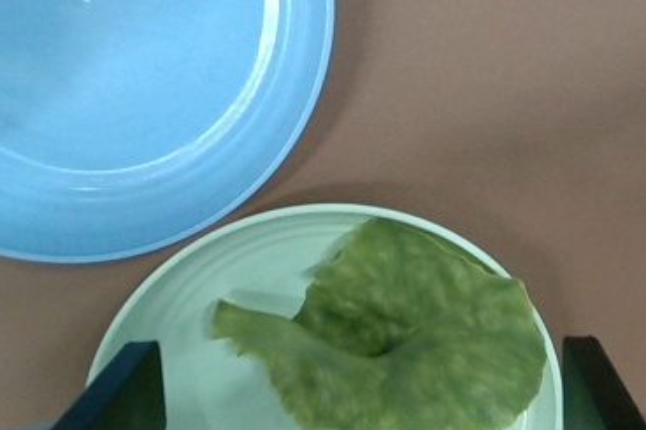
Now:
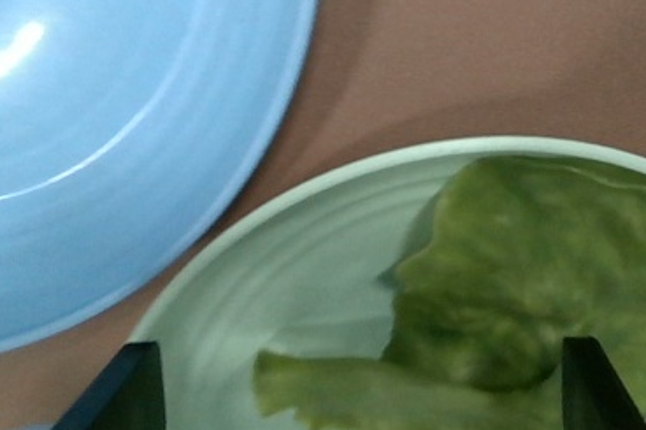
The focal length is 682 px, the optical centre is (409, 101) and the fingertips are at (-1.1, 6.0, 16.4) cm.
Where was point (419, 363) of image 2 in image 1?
[314, 328]
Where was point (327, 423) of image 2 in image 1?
[249, 351]
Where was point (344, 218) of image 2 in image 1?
[291, 232]
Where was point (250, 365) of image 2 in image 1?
[212, 306]
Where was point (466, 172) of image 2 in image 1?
[368, 223]
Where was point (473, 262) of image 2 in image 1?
[359, 276]
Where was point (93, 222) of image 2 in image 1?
[142, 200]
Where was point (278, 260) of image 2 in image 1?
[245, 248]
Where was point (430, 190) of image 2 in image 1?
[346, 228]
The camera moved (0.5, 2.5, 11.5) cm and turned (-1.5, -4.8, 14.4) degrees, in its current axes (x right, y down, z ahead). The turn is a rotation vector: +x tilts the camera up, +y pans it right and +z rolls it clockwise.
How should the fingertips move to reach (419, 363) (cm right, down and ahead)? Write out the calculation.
Match in image 1: (314, 328)
Lens distortion: small
Without the rotation = (314, 328) rotated by (1.5, 4.8, -14.4) degrees = (428, 317)
Disparity in y = 317 − 363 = -46 px
Pixels from centre = 317 − 101 = 216 px
Depth = (focal length × move down − pixels from centre × move ahead) ÷ disparity = (682 × 2.5 − 216 × 11.5) ÷ (-46) = (1705 − 2484) ÷ (-46) = -779 ÷ (-46) = 16.9 cm
Right of the camera = (x − centre x) × depth ÷ focal length = (419 − 409) × 16.9 ÷ 682 = 0.2 cm
Down from the camera = (y − centre y) × depth ÷ focal length = (363 − 101) × 16.9 ÷ 682 = 6.5 cm
From the fingertips = (right, down, depth) − fingertips = (0.2, 6.5, 16.9) − (-1.1, 6.0, 16.4) = (1.3, 0.5, 0.5) cm
If I closed now, would that point be between the fingertips? maybe
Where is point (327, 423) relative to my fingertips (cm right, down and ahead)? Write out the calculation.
Match in image 1: (249, 351)
Lens distortion: small
Without the rotation = (249, 351) rotated by (1.5, 4.8, -14.4) degrees = (372, 352)
Disparity in y = 352 − 423 = -71 px
Pixels from centre = 352 − 101 = 251 px
Depth = (focal length × move down − pixels from centre × move ahead) ÷ disparity = (682 × 2.5 − 251 × 11.5) ÷ (-71) = (1705 − 2886.5) ÷ (-71) = -1181.5 ÷ (-71) = 16.6 cm
Right of the camera = (x − centre x) × depth ÷ focal length = (327 − 409) × 16.6 ÷ 682 = -2.0 cm
Down from the camera = (y − centre y) × depth ÷ focal length = (423 − 101) × 16.6 ÷ 682 = 7.8 cm
From the fingertips = (right, down, depth) − fingertips = (-2.0, 7.8, 16.6) − (-1.1, 6.0, 16.4) = (-0.9, 1.8, 0.2) cm
If I closed now, would that point be between the fingertips? no
